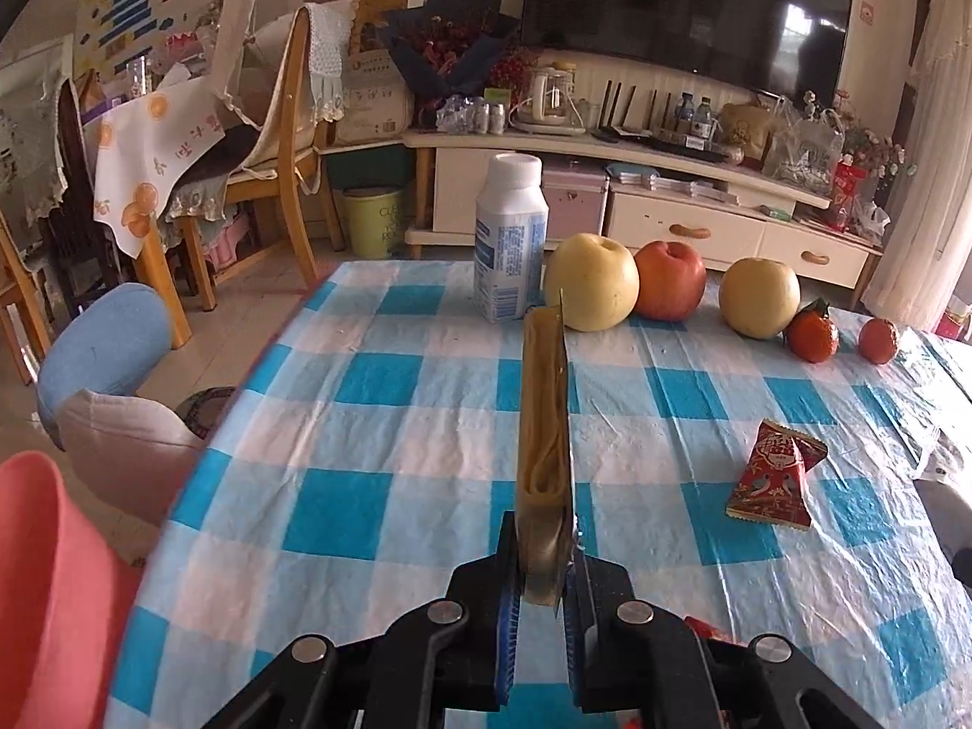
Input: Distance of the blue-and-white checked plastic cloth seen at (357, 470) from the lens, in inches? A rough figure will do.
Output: about 9 inches
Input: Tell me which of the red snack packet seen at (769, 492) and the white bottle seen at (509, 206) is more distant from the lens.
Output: the white bottle
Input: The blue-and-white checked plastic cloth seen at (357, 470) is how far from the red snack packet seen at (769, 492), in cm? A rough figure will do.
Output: about 24 centimetres
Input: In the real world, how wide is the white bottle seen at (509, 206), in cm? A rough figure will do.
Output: about 5 centimetres
